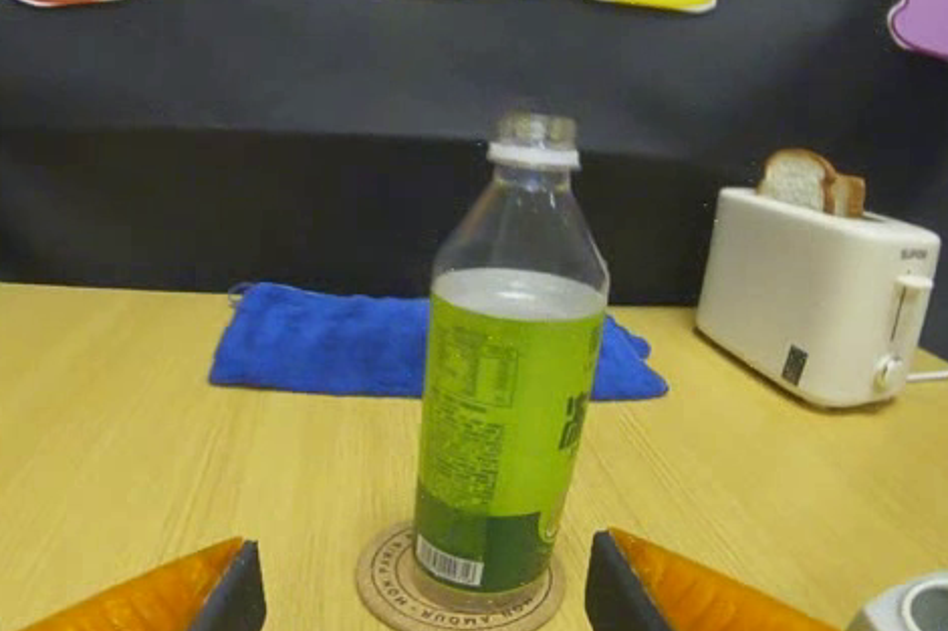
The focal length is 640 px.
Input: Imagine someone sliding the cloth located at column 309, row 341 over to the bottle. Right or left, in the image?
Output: right
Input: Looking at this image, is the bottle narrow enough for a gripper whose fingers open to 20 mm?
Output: no
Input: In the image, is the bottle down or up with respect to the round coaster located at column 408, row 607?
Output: up
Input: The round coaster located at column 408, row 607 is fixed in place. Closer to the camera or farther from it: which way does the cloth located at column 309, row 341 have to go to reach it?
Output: closer
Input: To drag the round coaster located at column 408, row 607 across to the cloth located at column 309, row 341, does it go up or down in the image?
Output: up
